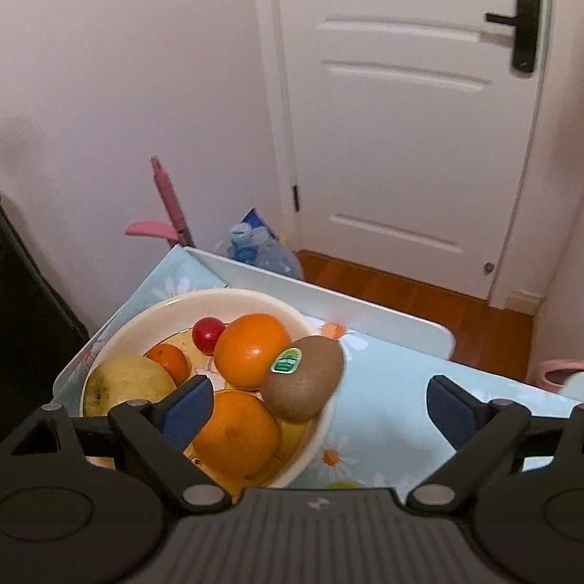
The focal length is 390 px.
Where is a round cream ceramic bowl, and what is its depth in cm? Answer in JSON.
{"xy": [169, 317], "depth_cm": 33.8}
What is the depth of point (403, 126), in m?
1.065
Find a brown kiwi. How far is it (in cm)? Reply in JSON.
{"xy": [304, 376], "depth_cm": 23.9}
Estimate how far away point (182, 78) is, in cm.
84.2
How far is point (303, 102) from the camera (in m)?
1.154
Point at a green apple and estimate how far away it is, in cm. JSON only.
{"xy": [126, 376], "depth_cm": 23.3}
